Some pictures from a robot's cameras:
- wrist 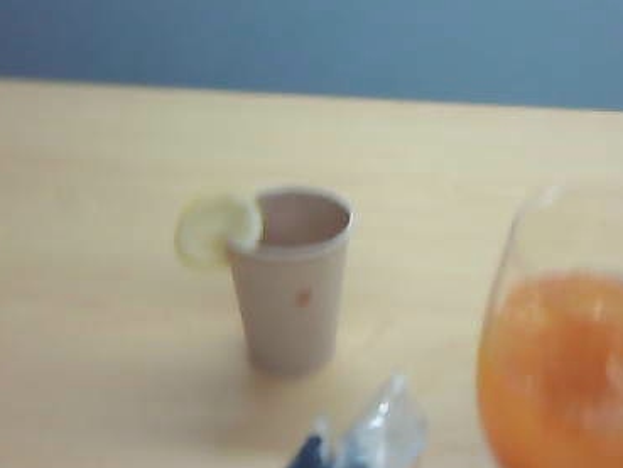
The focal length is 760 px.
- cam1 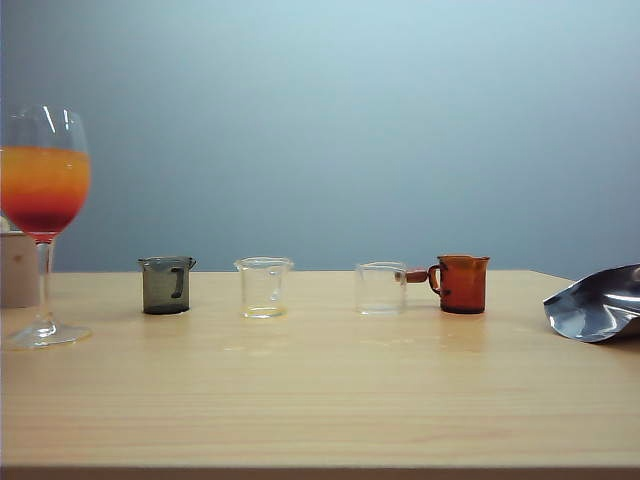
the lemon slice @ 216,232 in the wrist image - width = 1.8 inches
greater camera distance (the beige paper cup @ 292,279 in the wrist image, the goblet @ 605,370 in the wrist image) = The beige paper cup
